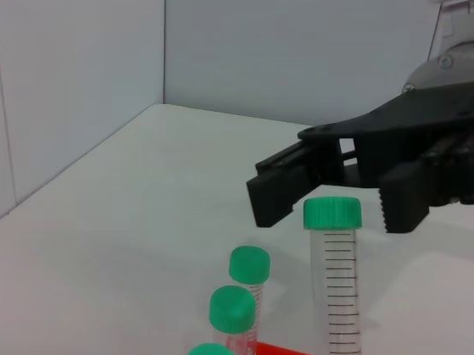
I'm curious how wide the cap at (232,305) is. About 2.0 centimeters.
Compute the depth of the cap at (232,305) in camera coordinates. About 23.1 centimeters.
